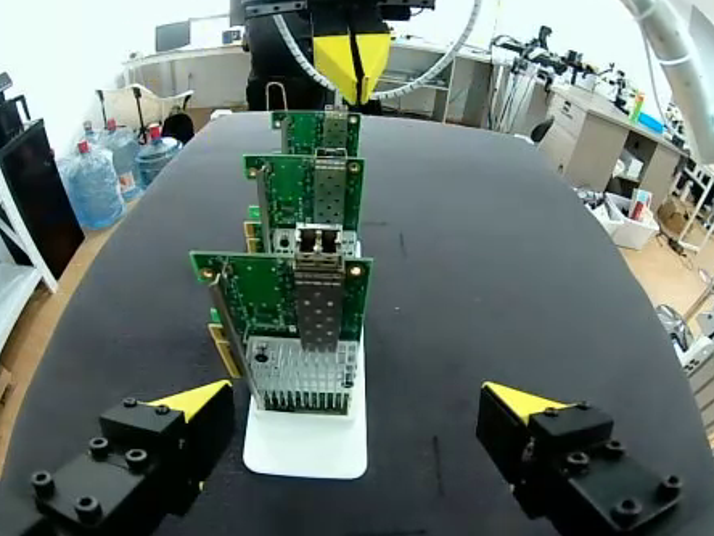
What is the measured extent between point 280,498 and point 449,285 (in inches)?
9.35

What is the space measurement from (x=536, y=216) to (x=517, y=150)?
0.245 metres

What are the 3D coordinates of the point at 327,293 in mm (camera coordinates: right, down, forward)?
(-10, 8, 109)

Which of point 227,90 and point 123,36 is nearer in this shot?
point 123,36

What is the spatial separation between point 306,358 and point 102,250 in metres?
0.327

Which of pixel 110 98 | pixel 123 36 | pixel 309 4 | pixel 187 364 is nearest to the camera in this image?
pixel 309 4

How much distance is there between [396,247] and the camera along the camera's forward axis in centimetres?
35.5

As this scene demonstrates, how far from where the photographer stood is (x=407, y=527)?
164mm

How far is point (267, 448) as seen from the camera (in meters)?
0.193

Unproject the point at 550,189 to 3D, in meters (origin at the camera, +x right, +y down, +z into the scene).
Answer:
(0.330, -0.133, 0.499)

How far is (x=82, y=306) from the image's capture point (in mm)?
255

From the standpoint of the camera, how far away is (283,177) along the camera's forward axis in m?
0.175

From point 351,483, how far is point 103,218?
190.1cm

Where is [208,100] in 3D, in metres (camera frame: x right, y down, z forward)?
(-1.435, -1.610, 2.754)

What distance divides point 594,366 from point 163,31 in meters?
3.003

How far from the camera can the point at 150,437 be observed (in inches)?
2.30

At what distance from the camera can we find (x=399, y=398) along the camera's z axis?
23.3 centimetres

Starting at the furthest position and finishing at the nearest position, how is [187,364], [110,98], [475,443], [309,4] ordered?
[110,98] → [187,364] → [475,443] → [309,4]

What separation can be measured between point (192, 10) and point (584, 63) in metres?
3.150

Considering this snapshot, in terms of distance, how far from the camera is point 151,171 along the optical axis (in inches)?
53.35

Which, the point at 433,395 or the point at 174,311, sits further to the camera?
the point at 174,311

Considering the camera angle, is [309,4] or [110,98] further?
[110,98]

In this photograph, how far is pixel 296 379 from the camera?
0.519 ft
